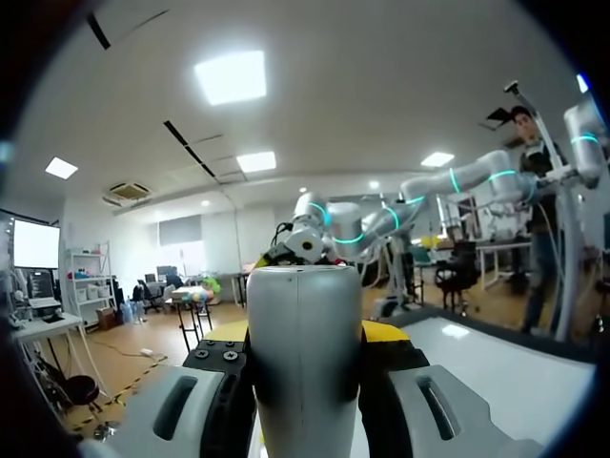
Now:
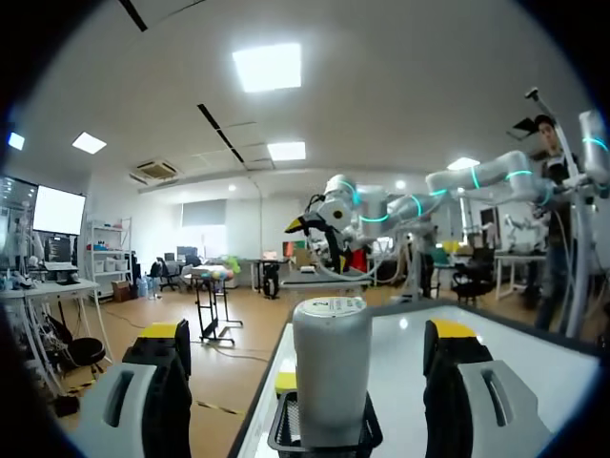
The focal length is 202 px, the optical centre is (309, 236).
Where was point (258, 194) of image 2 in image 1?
[232, 206]
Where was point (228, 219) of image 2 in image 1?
[204, 235]
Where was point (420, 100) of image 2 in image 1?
[390, 100]
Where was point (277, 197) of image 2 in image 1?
[252, 208]
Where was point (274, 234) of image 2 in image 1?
[252, 245]
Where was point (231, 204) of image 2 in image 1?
[206, 219]
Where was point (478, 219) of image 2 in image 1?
[456, 212]
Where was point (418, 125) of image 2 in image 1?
[389, 125]
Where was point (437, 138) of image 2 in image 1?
[409, 136]
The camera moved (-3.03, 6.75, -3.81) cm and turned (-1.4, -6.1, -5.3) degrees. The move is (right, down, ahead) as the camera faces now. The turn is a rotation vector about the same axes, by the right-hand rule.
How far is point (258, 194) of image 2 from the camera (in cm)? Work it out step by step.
In image 1: (232, 206)
Lens distortion: small
Corrected for the turn = (232, 206) rotated by (1.4, 6.1, 5.3) degrees = (259, 196)
Shift in y = 196 − 194 = 2 px, too small to triangulate
Depth ≈ 483.4 cm
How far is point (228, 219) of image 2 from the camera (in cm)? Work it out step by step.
In image 1: (204, 235)
Lens distortion: too large to triangulate
Depth ≈ 467.2 cm
